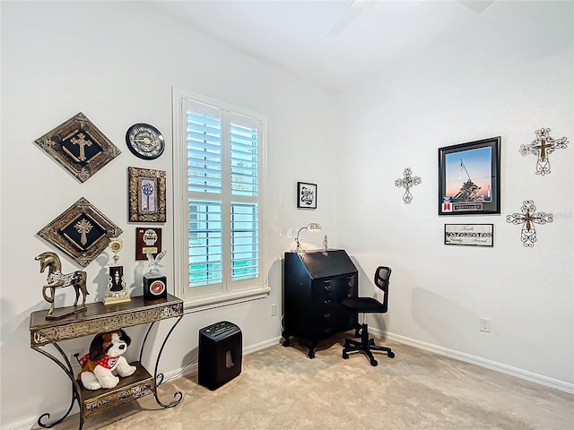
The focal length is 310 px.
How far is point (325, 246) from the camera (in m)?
3.69
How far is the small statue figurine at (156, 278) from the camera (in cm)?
233.4
